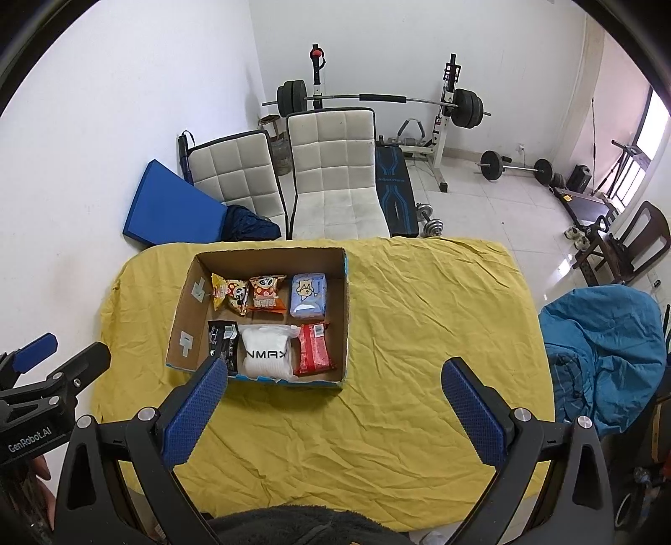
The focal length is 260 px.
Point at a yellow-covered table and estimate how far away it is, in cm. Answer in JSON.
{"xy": [420, 315], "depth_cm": 53.5}
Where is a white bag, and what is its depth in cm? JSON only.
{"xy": [266, 352], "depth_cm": 44.3}
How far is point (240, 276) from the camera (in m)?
0.570
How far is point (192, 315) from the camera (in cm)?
49.4
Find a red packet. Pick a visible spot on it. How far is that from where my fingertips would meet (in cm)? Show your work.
Where the fingertips would meet: at (334, 355), depth ≈ 12.9 cm
Red packet: at (313, 348), depth ≈ 46.9 cm
Forward = object depth - fingertip depth = 46.9 - 12.9 = 34.0 cm
Right of the fingertips ≈ -3.8 cm
Down from the fingertips ≈ 8.3 cm
Distance = sqrt(forward^2 + right^2 + down^2) = sqrt(34.0^2 + (-3.8)^2 + 8.3^2) = 35.2 cm
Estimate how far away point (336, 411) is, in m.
0.437
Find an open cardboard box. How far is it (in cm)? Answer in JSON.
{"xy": [189, 302], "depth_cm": 48.7}
